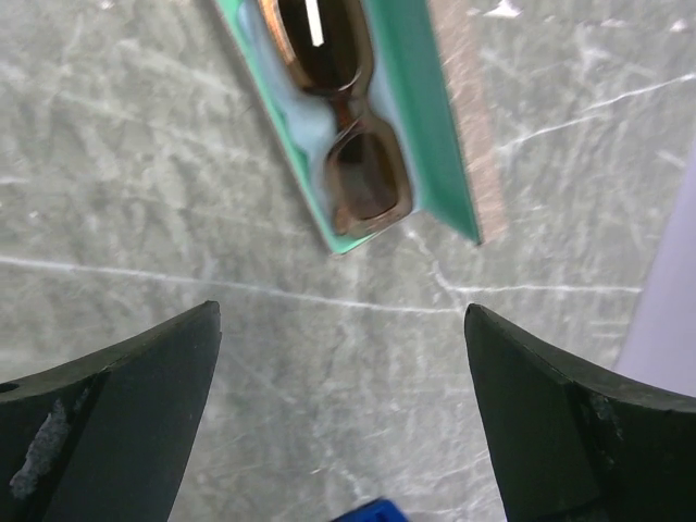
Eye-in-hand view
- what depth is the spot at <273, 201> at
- 243 millimetres.
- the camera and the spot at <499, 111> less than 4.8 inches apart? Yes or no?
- No.
